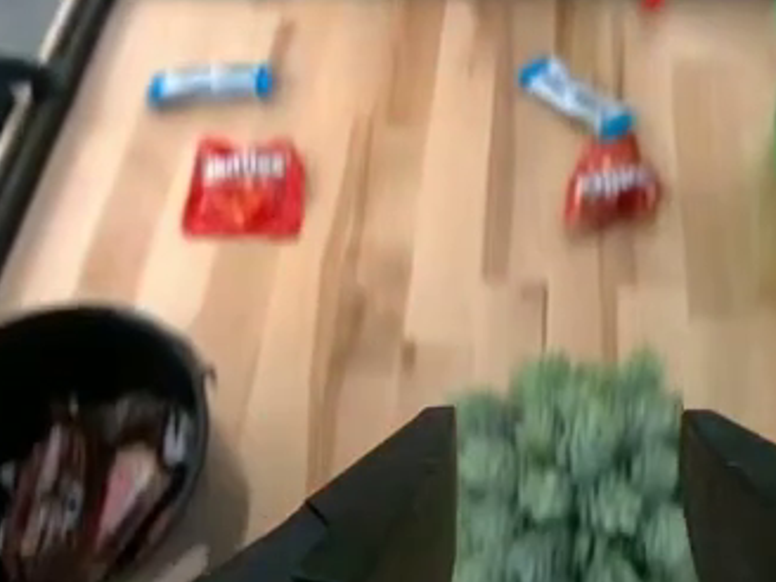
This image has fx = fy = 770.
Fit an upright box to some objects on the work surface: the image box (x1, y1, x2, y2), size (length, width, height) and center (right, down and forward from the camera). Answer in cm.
1. red candy packet: [565, 135, 662, 229], [6.3, 5.3, 2.4], [14.2, -7.3, 49.5] cm

